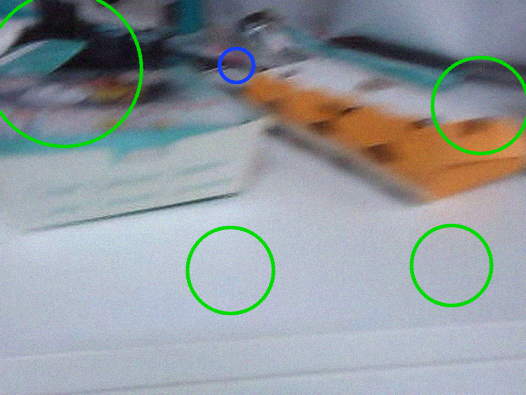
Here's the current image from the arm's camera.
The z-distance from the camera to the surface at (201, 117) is 9.7 in.
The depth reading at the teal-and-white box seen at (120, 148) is 9.2 in.
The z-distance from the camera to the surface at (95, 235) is 9.2 in.
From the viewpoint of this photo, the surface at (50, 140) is 8.6 in away.
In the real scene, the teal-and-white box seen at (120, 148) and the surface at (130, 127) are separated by 0.4 in, point to point.
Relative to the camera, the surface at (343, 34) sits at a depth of 19.7 in.
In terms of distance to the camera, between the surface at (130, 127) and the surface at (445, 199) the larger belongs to the surface at (445, 199).
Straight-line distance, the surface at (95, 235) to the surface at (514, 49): 13.6 in.
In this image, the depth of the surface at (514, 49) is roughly 17.4 in.
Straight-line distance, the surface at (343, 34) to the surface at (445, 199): 10.0 in.
